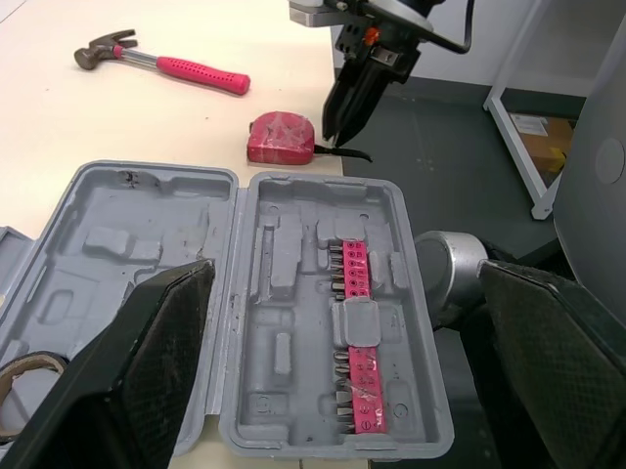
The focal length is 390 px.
### What's the extra depth of the spot at column 164, row 97 beyond the spot at column 284, row 451 in inches? Answer in a sentence.
Depth-wise, the spot at column 164, row 97 exceeds the spot at column 284, row 451 by 8.0 inches.

### Give me the depth of the spot at column 282, row 127. Report lengths in inches. Answer in a sentence.
The depth of the spot at column 282, row 127 is 13.3 inches.

### Distance of the spot at column 177, row 61 from the lens in inches? Answer in a sentence.
From the look of it, the spot at column 177, row 61 is 15.7 inches from the camera.

### In terms of depth, which comes first from the camera: the spot at column 403, row 393 or the spot at column 107, row 67? Answer in a sentence.
Comparing the spot at column 403, row 393 and the spot at column 107, row 67, the smaller distance from the camera belongs to the spot at column 403, row 393.

### How far do you reckon the spot at column 403, row 393 is from the spot at column 107, row 67 in inches? Answer in a sentence.
The 3D distance between the spot at column 403, row 393 and the spot at column 107, row 67 comes to 16.8 inches.

### What's the z-distance of the spot at column 185, row 181 from the camera in inches? Answer in a sentence.
The spot at column 185, row 181 appears at a camera distance of 11.5 inches.

### Measure the straight-line distance from the spot at column 185, row 181 to the spot at column 177, row 61. Report lengths in inches. Answer in a sentence.
Taking depth into account, the spot at column 185, row 181 and the spot at column 177, row 61 are 7.1 inches apart.

